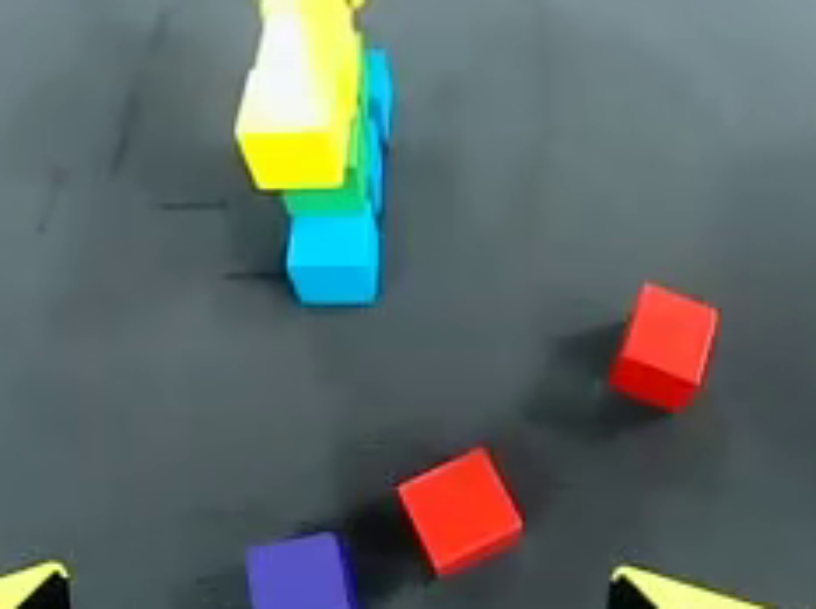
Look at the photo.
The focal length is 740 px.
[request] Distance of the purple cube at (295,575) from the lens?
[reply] The camera is 0.221m from the purple cube at (295,575).
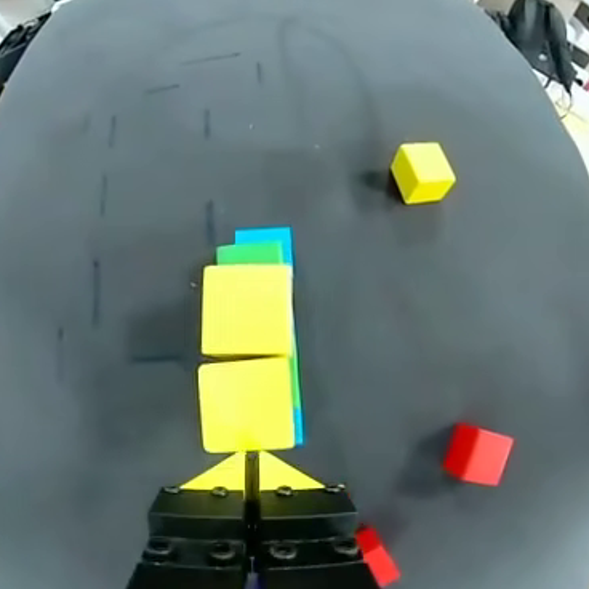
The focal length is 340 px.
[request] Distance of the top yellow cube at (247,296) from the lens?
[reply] The camera is 0.113m from the top yellow cube at (247,296).
